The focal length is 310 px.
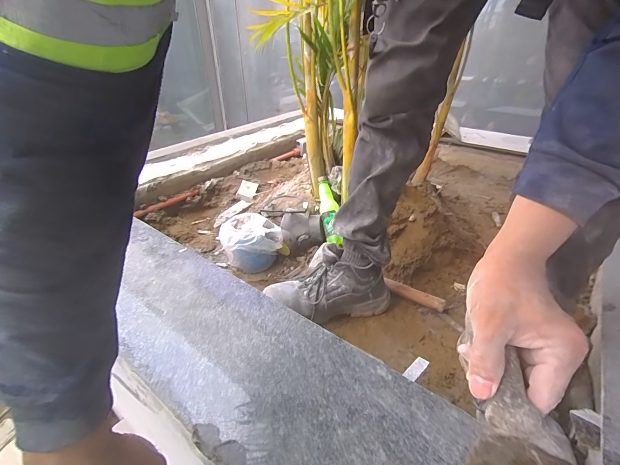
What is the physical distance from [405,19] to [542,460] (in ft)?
1.608

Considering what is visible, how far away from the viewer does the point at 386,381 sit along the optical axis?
0.402 meters

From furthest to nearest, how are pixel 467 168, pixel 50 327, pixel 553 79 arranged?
pixel 467 168
pixel 553 79
pixel 50 327

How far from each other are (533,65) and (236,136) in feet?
6.035

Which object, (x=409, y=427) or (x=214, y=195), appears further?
(x=214, y=195)

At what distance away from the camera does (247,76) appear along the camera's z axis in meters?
2.471

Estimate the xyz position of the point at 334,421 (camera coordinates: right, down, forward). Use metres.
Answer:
(0.028, 0.219, 0.359)

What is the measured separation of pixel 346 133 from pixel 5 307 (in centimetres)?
69.2

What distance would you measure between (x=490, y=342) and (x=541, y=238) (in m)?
0.096

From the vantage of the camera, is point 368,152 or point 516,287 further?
point 368,152

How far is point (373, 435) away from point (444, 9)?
20.74 inches

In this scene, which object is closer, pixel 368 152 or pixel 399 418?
pixel 399 418

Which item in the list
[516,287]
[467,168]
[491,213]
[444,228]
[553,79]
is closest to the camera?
[516,287]

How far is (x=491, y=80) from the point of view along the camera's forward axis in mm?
2172

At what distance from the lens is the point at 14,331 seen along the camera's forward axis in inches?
7.77

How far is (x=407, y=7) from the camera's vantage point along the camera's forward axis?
417mm

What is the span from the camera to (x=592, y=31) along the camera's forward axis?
11.16 inches

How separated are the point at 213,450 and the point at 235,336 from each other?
0.151 meters

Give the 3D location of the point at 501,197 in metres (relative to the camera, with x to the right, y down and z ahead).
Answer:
(0.703, -0.128, 1.139)

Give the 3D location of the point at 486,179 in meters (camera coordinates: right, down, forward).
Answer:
(0.733, -0.220, 1.285)

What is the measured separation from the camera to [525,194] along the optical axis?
272 millimetres

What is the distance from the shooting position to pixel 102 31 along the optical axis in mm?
157

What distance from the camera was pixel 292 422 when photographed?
0.358m
